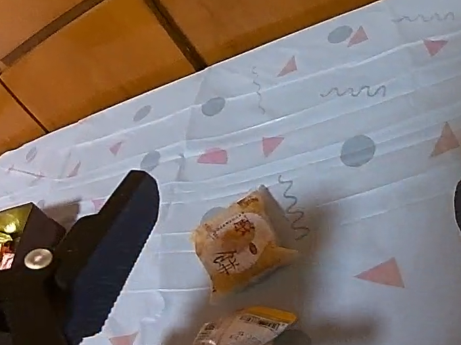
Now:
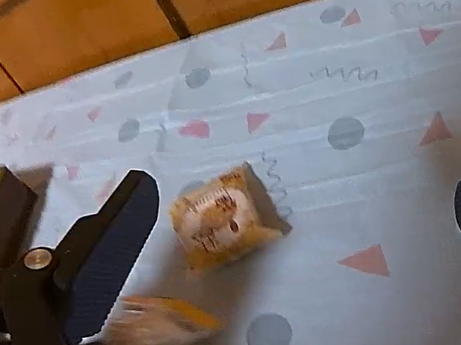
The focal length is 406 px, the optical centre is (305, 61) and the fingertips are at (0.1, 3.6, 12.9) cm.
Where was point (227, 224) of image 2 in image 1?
[247, 247]
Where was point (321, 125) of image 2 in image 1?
[333, 144]
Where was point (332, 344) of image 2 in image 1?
out of view
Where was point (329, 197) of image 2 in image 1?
[344, 214]
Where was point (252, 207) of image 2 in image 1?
[270, 228]
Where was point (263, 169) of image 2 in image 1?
[280, 191]
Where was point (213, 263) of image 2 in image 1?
[234, 285]
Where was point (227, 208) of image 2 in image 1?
[245, 231]
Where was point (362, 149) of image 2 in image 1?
[374, 165]
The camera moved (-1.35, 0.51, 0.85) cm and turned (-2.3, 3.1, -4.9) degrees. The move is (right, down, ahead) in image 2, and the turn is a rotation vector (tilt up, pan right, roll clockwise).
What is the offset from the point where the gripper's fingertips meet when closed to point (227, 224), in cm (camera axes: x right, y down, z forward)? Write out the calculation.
In image 1: (247, 247)
Lens distortion: too large to triangulate
Depth by eye: about 26.6 cm
Right of the camera: about -5.5 cm
Down from the camera: about 11.5 cm
From the fingertips = (right, down, depth) - fingertips = (-5.5, 11.5, 26.6) - (0.1, 3.6, 12.9) = (-5.6, 7.9, 13.7) cm
Is that point where the fingertips would close? no
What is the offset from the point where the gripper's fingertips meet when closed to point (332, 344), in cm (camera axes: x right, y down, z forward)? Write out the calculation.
In image 1: out of view, so can't triangulate
Depth by eye: about 19.9 cm
Right of the camera: about 1.6 cm
Down from the camera: about 16.9 cm
From the fingertips = (right, down, depth) - fingertips = (1.6, 16.9, 19.9) - (0.1, 3.6, 12.9) = (1.5, 13.3, 7.0) cm
Is that point where the fingertips would close? no
